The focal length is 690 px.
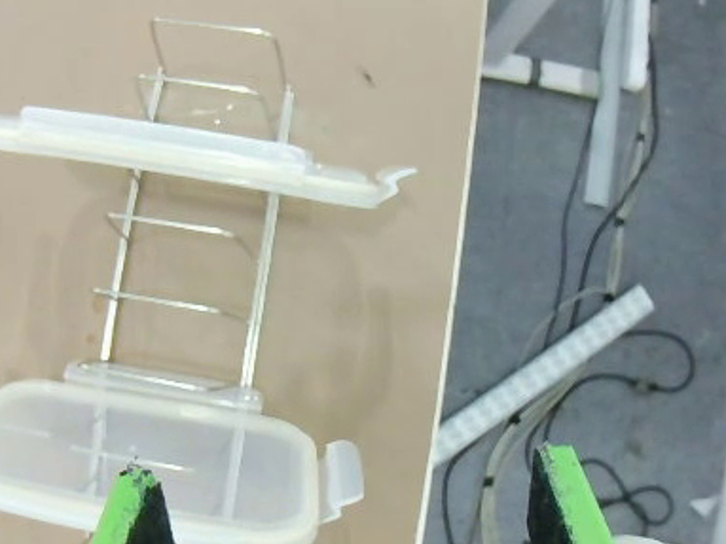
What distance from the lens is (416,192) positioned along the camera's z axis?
17.49 inches

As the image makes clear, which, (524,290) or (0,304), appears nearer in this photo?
(0,304)

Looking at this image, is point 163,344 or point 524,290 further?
point 524,290

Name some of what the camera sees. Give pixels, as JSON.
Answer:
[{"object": "clear lid", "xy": [198, 452]}, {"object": "wire rack", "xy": [268, 241]}]

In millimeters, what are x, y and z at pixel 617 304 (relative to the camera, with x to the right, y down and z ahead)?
(515, 60, 1330)

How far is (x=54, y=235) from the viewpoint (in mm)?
424

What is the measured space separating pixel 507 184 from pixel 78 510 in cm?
119.4

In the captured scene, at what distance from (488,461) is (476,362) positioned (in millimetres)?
195

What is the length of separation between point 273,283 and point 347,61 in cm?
15.9

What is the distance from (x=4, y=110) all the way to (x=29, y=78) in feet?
0.094

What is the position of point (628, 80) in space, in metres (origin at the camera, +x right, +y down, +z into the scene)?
(0.583, -0.432, 1.411)

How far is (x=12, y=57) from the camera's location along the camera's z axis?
442 millimetres

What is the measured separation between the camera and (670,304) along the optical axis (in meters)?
1.361

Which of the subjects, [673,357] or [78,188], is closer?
[78,188]

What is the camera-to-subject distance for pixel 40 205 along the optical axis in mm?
427

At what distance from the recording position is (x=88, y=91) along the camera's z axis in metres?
0.441

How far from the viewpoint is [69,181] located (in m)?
0.431

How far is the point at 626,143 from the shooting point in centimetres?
140.5
